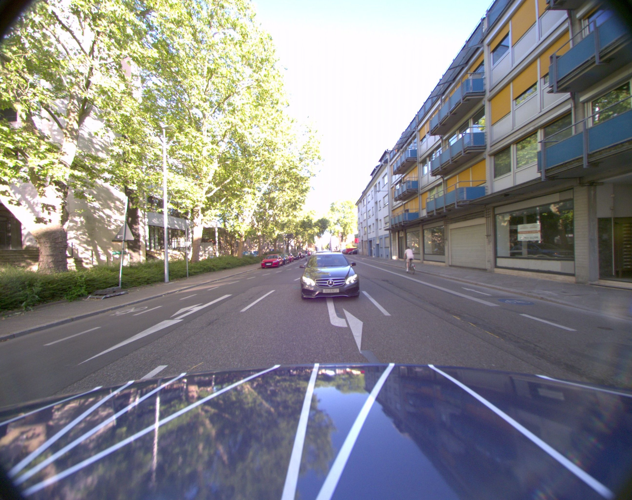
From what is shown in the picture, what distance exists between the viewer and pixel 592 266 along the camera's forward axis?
282 inches

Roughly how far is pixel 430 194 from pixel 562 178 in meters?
11.4

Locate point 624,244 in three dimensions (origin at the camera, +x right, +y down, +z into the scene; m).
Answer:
(9.70, -0.26, 7.01)

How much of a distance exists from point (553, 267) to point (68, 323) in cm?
1585

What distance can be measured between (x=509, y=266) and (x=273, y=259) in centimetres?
1846

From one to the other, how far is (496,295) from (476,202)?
5392 millimetres

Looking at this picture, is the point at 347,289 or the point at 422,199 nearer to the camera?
the point at 347,289

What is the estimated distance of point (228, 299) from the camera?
8243 millimetres

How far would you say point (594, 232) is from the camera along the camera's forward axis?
23.5 ft

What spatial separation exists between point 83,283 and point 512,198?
17527mm

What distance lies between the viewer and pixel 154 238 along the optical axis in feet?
98.8

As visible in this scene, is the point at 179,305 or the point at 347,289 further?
the point at 179,305

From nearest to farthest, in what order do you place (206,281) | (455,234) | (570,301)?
(570,301) < (206,281) < (455,234)

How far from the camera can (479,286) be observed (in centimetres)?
899

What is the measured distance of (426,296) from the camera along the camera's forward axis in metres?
7.78

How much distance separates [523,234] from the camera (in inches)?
379

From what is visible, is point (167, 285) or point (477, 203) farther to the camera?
point (167, 285)

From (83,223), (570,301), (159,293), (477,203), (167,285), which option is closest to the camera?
(570,301)

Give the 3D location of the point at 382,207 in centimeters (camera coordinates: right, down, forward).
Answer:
(929, -636, 3174)

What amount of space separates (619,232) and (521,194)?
9.51 ft

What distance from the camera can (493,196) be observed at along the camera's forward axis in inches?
386

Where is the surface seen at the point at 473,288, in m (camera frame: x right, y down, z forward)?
(6.30, 1.46, 8.93)

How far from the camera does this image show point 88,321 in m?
6.41
